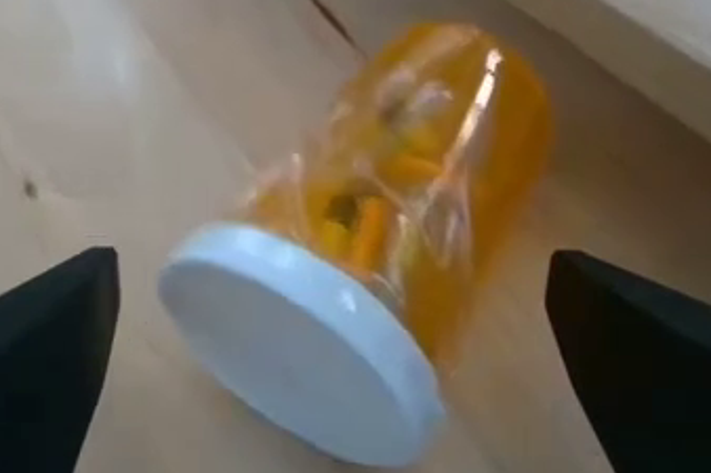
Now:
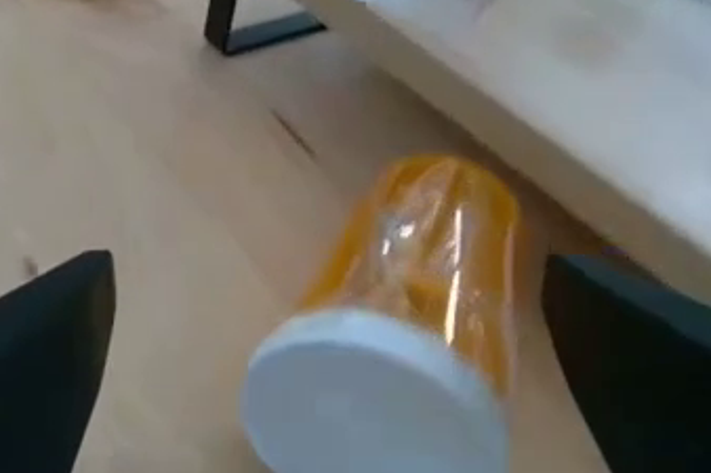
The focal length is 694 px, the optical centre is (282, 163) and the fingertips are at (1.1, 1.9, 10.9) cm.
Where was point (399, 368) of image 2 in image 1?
[295, 313]
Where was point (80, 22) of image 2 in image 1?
out of view
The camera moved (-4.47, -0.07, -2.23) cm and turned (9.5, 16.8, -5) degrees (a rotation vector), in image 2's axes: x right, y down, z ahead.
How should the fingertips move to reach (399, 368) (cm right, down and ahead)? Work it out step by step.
Same point in image 1: (295, 313)
Lens distortion: small
With the camera's turn undone = (295, 313) rotated by (-9.5, -16.8, 5) degrees = (61, 440)
Disparity in x = 61 - 399 = -338 px
Pixels from centre = 61 - 282 = -221 px
Depth = (focal length * move right - pixels from centre * move ahead) / disparity = (694 * (-4.47) - (-221) * (-2.23)) / (-338) = (-3102.18 - 492.83) / (-338) = -3595.01 / (-338) = 10.6 cm
Right of the camera = (x - centre x) * depth / focal length = (399 - 282) * 10.6 / 694 = 1.8 cm
Down from the camera = (y - centre y) * depth / focal length = (368 - 163) * 10.6 / 694 = 3.1 cm
From the fingertips = (right, down, depth) - fingertips = (1.8, 3.1, 10.6) - (1.1, 1.9, 10.9) = (0.7, 1.2, -0.3) cm
Between the fingers? maybe
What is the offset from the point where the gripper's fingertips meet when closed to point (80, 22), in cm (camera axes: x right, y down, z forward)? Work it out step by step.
Same point in image 1: out of view, so can't triangulate
Depth by eye ≈ 22.7 cm
Right of the camera = (x - centre x) * depth / focal length = (80 - 282) * 22.7 / 694 = -6.6 cm
Down from the camera = (y - centre y) * depth / focal length = (22 - 163) * 22.7 / 694 = -4.6 cm
From the fingertips = (right, down, depth) - fingertips = (-6.6, -4.6, 22.7) - (1.1, 1.9, 10.9) = (-7.7, -6.5, 11.8) cm
Between the fingers? no
